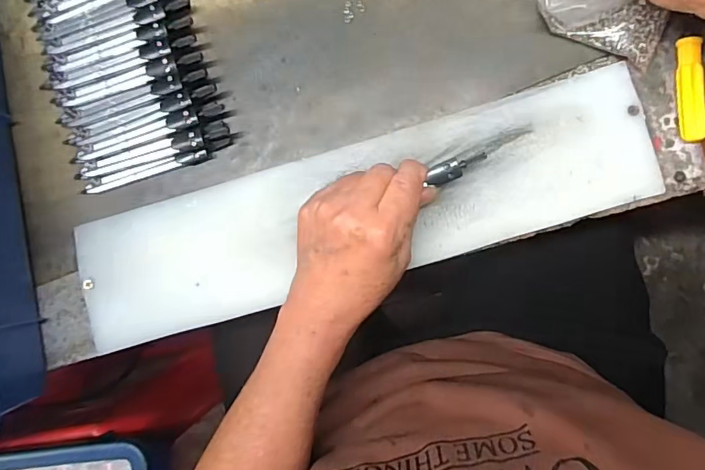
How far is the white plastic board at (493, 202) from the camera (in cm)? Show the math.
Edge pixels: (85, 299), (647, 124)
Physical size ~ 40.6 cm
Apparent size = sqrt((647 - 85)**2 + (299 - 124)**2) = 589 px
Focal length ~ 510 px
Depth = focal length * physical size / apparent size = 510 * 40.6 / 589 = 35.2 cm
